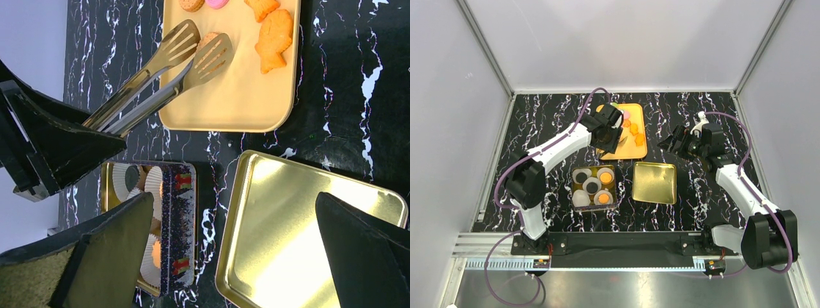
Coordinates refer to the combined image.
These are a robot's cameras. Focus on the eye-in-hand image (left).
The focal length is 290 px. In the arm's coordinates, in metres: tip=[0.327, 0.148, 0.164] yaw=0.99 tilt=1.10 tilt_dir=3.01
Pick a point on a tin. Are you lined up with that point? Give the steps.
Tin: pixel (177, 232)
Spot straight below the gripper: (341, 188)
Gap right in the image ≈ -0.199 m
Gap up in the image ≈ -0.059 m
Image right, in the arm's axes = (cos(yaw), sin(yaw)) = (cos(0.99), sin(0.99)) = (0.549, 0.836)
Image up, in the arm's axes = (-sin(yaw), cos(yaw)) = (-0.836, 0.549)
Move = gap right * image right + gap up * image up = -0.199 * (0.549, 0.836) + (-0.059) * (-0.836, 0.549) = (-0.060, -0.199) m
Goal = tip + move = (0.327, 0.148) + (-0.060, -0.199) = (0.267, -0.051) m
Length of the move = sqrt((-0.060)^2 + (-0.199)^2) = 0.208 m
Lined up (within 0.02 m)? 0.208 >= 0.02, so no
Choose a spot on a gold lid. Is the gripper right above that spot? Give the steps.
Gold lid: pixel (307, 254)
Spot straight below the gripper: (341, 188)
Gap right in the image ≈ -0.036 m
Gap up in the image ≈ -0.067 m
Image right, in the arm's axes = (cos(yaw), sin(yaw)) = (cos(0.99), sin(0.99)) = (0.549, 0.836)
Image up, in the arm's axes = (-sin(yaw), cos(yaw)) = (-0.836, 0.549)
Move = gap right * image right + gap up * image up = -0.036 * (0.549, 0.836) + (-0.067) * (-0.836, 0.549) = (0.036, -0.067) m
Goal = tip + move = (0.327, 0.148) + (0.036, -0.067) = (0.363, 0.081) m
Length of the move = sqrt(0.036^2 + (-0.067)^2) = 0.076 m
Lined up (within 0.02 m)? 0.076 >= 0.02, so no
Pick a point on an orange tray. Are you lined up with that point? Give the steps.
Orange tray: pixel (234, 99)
Spot straight below the gripper: (341, 188)
Gap right in the image ≈ -0.123 m
Gap up in the image ≈ 0.102 m
Image right, in the arm's axes = (cos(yaw), sin(yaw)) = (cos(0.99), sin(0.99)) = (0.549, 0.836)
Image up, in the arm's axes = (-sin(yaw), cos(yaw)) = (-0.836, 0.549)
Move = gap right * image right + gap up * image up = -0.123 * (0.549, 0.836) + 0.102 * (-0.836, 0.549) = (-0.153, -0.047) m
Goal = tip + move = (0.327, 0.148) + (-0.153, -0.047) = (0.174, 0.101) m
Length of the move = sqrt((-0.153)^2 + (-0.047)^2) = 0.160 m
Lined up (within 0.02 m)? 0.160 >= 0.02, so no
